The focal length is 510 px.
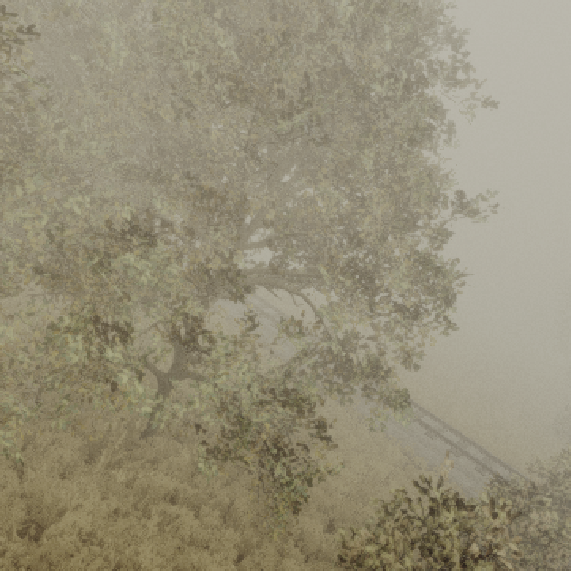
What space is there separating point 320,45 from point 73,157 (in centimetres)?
574

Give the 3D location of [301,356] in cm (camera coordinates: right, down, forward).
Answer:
(40, 143, 1112)

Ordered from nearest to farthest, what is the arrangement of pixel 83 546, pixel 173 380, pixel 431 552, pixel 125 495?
pixel 431 552, pixel 83 546, pixel 125 495, pixel 173 380

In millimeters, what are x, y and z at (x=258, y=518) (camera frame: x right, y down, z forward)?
(-483, 4733, 11479)

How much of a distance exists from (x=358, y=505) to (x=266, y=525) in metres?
3.80

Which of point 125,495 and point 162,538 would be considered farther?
point 125,495

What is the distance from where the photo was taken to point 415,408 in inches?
847

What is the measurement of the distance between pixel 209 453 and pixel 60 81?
30.2ft

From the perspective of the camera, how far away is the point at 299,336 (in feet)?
30.9

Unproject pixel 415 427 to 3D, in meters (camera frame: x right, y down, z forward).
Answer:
(4.93, 5.13, 19.47)

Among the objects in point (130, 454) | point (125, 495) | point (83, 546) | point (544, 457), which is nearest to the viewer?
point (83, 546)

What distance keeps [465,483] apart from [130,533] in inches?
466

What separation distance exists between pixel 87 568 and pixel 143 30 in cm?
1021

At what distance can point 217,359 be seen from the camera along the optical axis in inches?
361

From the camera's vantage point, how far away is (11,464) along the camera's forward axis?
390 inches

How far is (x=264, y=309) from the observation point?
2520cm

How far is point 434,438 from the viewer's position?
19141 millimetres

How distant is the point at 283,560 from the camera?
10.5 m

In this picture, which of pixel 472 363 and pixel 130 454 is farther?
pixel 472 363

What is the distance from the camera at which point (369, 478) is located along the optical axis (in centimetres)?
1509

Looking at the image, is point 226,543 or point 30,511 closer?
point 30,511

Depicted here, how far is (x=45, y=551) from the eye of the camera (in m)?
8.25
